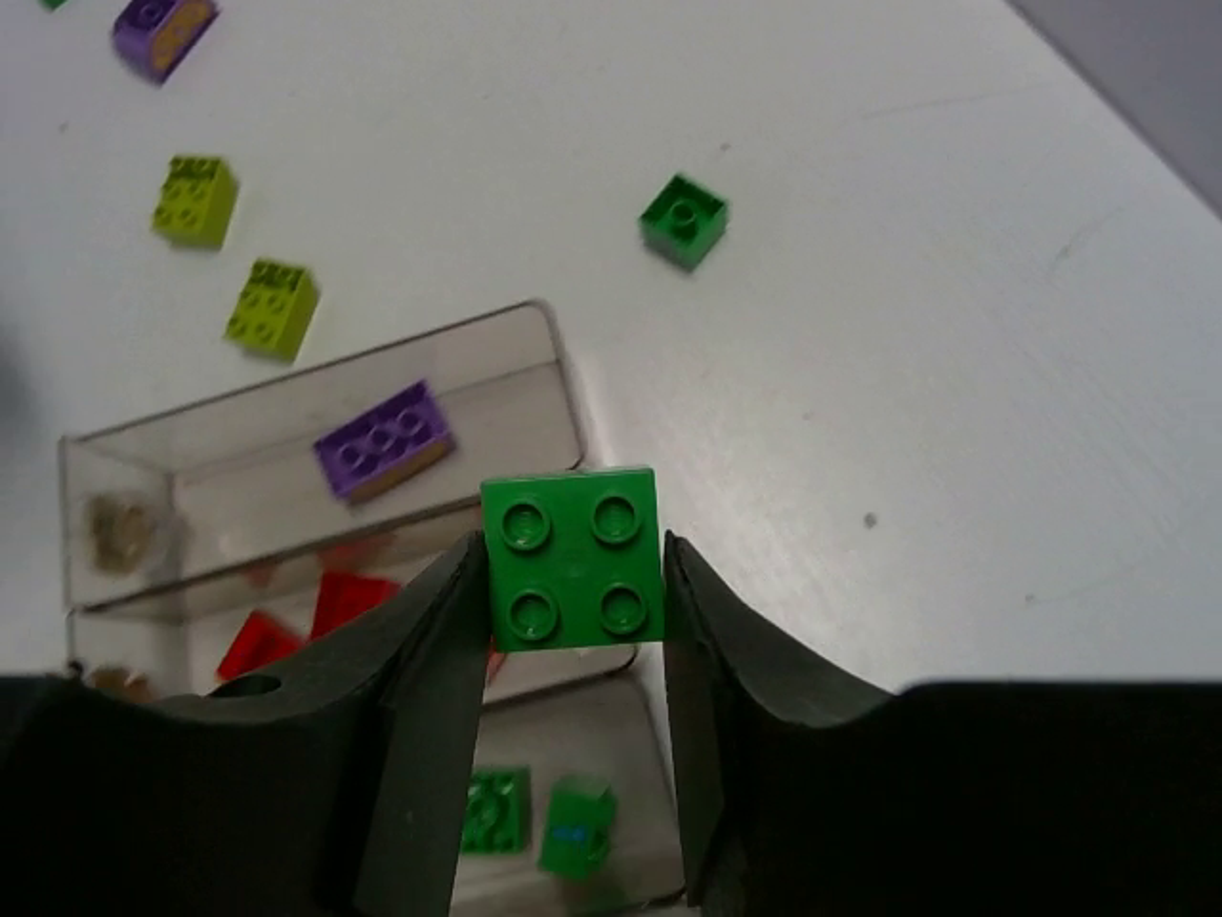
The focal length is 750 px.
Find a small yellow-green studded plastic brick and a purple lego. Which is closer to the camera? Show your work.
Small yellow-green studded plastic brick: pixel (277, 300), depth ≈ 38.6 cm
Purple lego: pixel (384, 447), depth ≈ 35.0 cm
Compare the depths: 35.0 < 38.6
Closer to the camera: purple lego
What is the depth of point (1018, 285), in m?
0.352
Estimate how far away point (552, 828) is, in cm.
29.1
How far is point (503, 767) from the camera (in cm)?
33.0
